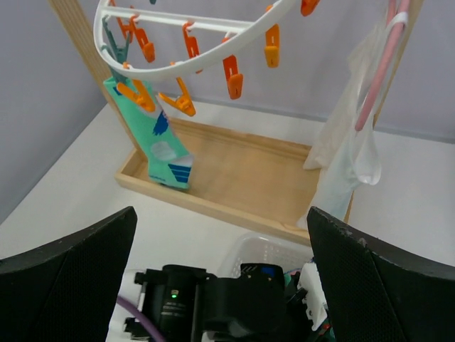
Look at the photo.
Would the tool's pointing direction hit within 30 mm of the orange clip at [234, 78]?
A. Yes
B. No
B
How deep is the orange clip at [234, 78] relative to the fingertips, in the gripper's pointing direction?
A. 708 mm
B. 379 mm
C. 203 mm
C
